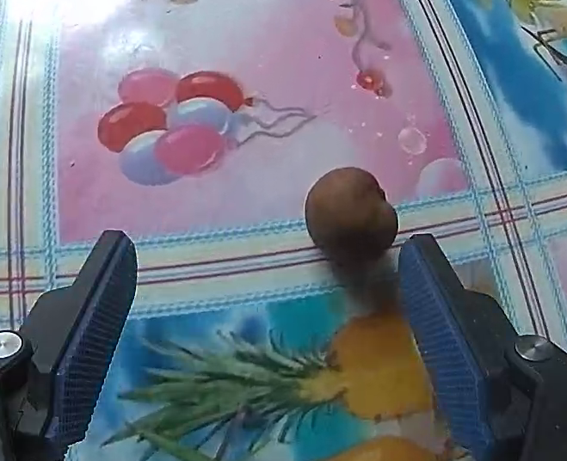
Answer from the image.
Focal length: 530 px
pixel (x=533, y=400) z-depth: 7.3 centimeters.
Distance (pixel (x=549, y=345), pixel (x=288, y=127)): 10.6 centimeters.
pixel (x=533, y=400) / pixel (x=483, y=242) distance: 9.4 centimeters.
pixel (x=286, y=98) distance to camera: 16.6 centimeters.
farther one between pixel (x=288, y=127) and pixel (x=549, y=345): Pixel (x=288, y=127).
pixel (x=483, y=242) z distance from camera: 16.0 centimeters.
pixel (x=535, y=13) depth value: 19.8 centimeters.
